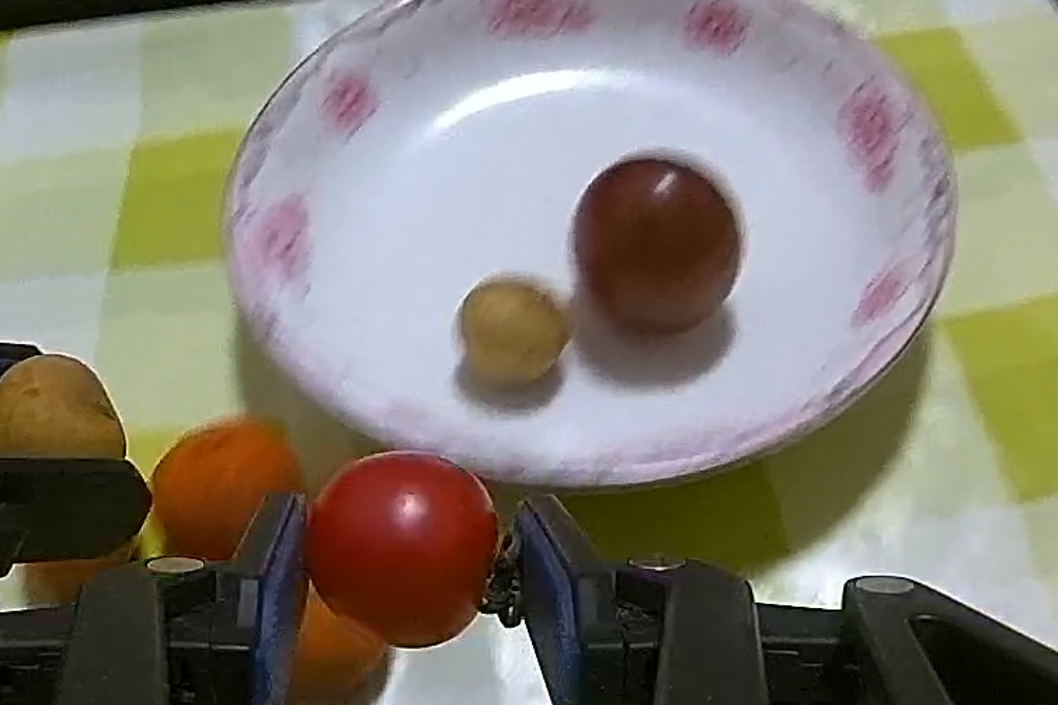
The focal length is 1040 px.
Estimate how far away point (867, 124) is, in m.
0.260
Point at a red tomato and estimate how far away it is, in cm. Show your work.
Location: (400, 548)
Endpoints: (371, 632), (426, 455)
Size in the image = sqrt((426 - 371)^2 + (632 - 455)^2) = 185 px
Physical size: about 2.5 cm
Distance from the camera = focal length * physical size / size in the image = 1040 * 2.5 / 185 = 14.1 cm
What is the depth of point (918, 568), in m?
0.201
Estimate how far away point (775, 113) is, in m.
0.284
